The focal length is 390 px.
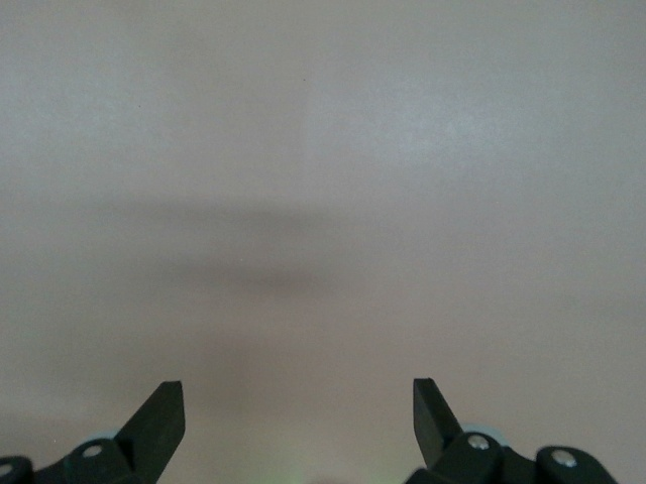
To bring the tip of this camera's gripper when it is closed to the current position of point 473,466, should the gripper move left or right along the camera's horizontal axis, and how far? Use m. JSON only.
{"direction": "right", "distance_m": 0.048}

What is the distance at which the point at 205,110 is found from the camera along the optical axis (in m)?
0.552

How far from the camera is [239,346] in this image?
2.053ft

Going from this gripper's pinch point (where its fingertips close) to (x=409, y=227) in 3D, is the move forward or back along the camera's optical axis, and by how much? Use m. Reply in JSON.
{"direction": "forward", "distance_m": 0.403}

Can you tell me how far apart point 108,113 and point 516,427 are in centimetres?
78.3

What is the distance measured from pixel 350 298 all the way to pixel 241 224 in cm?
20.0

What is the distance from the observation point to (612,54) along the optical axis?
49.2 cm

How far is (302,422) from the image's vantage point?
2.098 feet

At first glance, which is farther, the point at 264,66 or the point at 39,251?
the point at 39,251

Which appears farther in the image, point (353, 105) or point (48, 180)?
point (48, 180)

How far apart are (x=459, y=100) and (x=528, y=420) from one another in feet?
1.635

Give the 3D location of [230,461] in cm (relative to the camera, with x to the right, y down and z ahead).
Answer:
(-16.4, 37.6, 66.9)

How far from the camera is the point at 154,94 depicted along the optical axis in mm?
554

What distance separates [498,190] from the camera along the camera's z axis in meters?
0.541

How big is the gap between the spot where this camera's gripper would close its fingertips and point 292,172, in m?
0.432

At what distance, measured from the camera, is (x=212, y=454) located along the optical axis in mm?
669

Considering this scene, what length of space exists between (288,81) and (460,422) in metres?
0.580

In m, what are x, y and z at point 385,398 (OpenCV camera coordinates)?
(0.095, 0.248, 0.621)

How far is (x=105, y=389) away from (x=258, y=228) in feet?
1.294

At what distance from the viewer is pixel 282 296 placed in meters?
0.607

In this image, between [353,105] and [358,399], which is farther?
[358,399]

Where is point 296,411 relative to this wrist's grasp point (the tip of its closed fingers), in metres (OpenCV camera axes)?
(-0.037, 0.216, 0.474)

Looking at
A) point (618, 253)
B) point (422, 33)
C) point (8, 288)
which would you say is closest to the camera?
point (422, 33)

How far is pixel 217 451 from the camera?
2.186 feet

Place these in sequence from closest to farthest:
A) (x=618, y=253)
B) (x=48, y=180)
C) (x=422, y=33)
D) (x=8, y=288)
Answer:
(x=422, y=33) → (x=618, y=253) → (x=48, y=180) → (x=8, y=288)

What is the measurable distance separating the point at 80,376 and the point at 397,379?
53.3 centimetres

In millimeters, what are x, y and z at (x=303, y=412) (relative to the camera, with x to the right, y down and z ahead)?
(-36, 277, 637)
